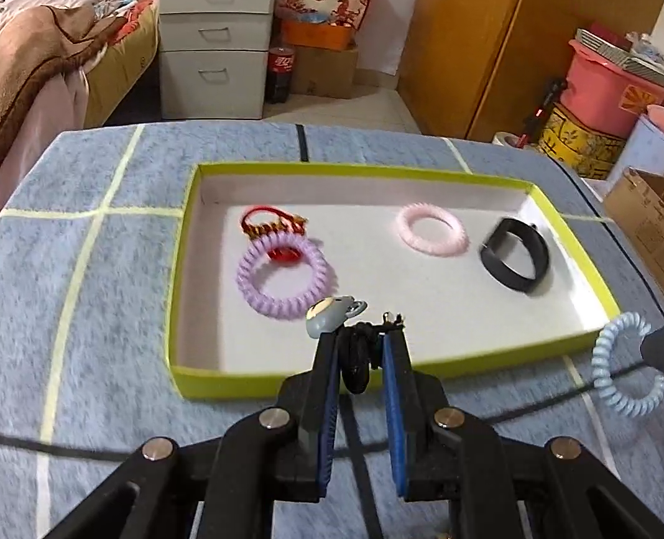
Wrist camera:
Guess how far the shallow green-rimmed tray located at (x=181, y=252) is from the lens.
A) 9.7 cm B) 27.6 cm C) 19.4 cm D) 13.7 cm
C)
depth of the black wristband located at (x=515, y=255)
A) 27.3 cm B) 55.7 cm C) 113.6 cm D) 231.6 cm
A)
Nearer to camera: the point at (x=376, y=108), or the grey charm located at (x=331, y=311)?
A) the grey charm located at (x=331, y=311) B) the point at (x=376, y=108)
A)
